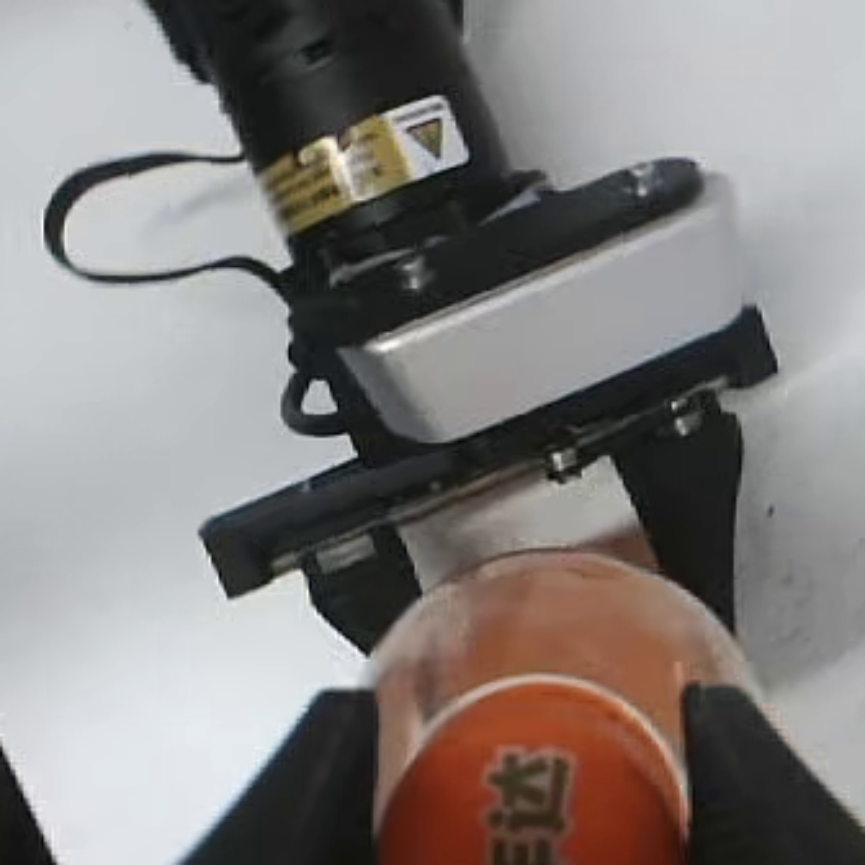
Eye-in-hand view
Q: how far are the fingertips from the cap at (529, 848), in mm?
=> 12 millimetres
